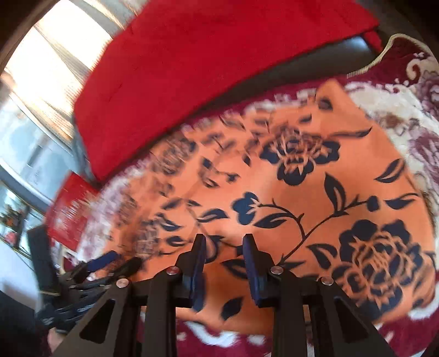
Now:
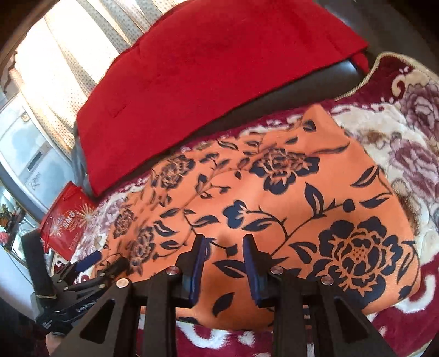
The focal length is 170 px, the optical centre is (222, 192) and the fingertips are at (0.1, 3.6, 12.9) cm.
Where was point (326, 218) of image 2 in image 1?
[348, 216]
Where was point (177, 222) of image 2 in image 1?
[181, 215]
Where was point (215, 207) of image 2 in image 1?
[223, 199]
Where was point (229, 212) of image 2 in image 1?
[238, 206]
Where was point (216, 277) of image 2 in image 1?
[225, 277]
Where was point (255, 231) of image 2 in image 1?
[268, 228]
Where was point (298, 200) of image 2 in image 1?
[318, 193]
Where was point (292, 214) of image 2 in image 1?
[310, 210]
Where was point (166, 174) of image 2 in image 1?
[167, 159]
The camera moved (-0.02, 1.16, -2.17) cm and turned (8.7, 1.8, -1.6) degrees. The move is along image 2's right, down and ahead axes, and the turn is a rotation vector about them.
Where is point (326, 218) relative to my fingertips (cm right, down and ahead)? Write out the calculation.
In image 1: (348, 216)
Lens distortion: noticeable, but triangulation still works here
Corrected for the turn = (348, 216) rotated by (-8.7, -1.8, 1.6) degrees = (343, 246)
Shift in y = 246 - 218 = 28 px
Pixels from centre = 246 - 192 = 54 px
Depth = (focal length × move down - pixels from centre × move ahead) / shift = (170 × 1.16 - 54 × (-2.17)) / 28 = (197.2 - (-117.18)) / 28 = 314.38 / 28 = 11.2 cm
Right of the camera ≈ 8.1 cm
Down from the camera ≈ 2.0 cm
Offset = (right, down, depth) - fingertips = (8.1, 2.0, 11.2) - (0.1, 3.6, 12.9) = (8.0, -1.6, -1.7) cm
Would closing now pinch that exact spot? no
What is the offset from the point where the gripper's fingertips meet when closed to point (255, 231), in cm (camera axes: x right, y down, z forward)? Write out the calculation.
In image 1: (268, 228)
Lens distortion: small
Corrected for the turn = (268, 228) rotated by (-8.7, -1.8, 1.6) degrees = (263, 257)
Shift in y = 257 - 231 = 26 px
Pixels from centre = 257 - 192 = 65 px
Depth = (focal length × move down - pixels from centre × move ahead) / shift = (170 × 1.16 - 65 × (-2.17)) / 26 = (197.2 - (-141.05)) / 26 = 338.25 / 26 = 13.0 cm
Right of the camera = (x - centre x) × depth / focal length = (255 - 222) × 13.0 / 170 = 2.5 cm
Down from the camera = (y - centre y) × depth / focal length = (231 - 192) × 13.0 / 170 = 3.0 cm
Offset = (right, down, depth) - fingertips = (2.5, 3.0, 13.0) - (0.1, 3.6, 12.9) = (2.4, -0.6, 0.1) cm
Would closing now pinch that exact spot? maybe
